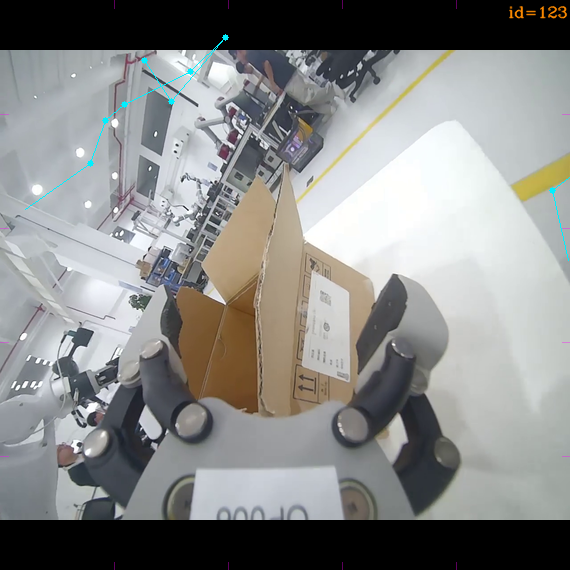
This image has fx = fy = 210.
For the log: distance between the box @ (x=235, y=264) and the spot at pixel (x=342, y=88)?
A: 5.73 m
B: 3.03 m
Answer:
B: 3.03 m
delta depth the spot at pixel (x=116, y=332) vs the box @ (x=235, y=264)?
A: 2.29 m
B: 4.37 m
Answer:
B: 4.37 m
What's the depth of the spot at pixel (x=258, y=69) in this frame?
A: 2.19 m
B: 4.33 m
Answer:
A: 2.19 m
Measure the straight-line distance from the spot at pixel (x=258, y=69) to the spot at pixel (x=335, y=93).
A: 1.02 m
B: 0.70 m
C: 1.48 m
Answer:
A: 1.02 m
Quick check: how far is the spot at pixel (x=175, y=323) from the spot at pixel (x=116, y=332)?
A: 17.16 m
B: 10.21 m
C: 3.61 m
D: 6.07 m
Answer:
D: 6.07 m
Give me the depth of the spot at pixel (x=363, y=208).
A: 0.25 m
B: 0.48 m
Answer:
B: 0.48 m
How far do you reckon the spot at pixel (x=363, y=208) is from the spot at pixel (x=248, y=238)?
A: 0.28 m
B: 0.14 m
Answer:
A: 0.28 m
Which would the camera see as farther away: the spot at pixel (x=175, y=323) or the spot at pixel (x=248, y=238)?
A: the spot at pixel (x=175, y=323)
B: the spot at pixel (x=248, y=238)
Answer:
B: the spot at pixel (x=248, y=238)
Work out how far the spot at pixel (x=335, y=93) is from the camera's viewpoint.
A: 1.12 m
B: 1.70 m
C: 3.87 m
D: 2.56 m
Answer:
D: 2.56 m
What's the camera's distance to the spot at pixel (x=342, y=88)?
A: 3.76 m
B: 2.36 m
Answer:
B: 2.36 m
